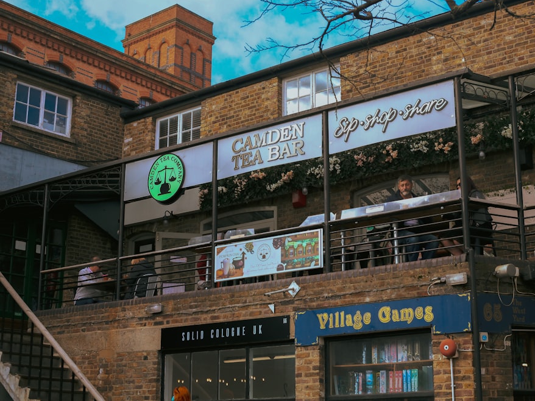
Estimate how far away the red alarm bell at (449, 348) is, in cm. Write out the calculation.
Opposite edges: (448, 338), (448, 358)
Real size ≈ 23.8 cm
Size in pixels = 358 - 338 = 20 px
Focal length ≈ 770 px
Depth = focal length × real size / size in pixels = 770 × 23.8 / 20 = 916.3 cm
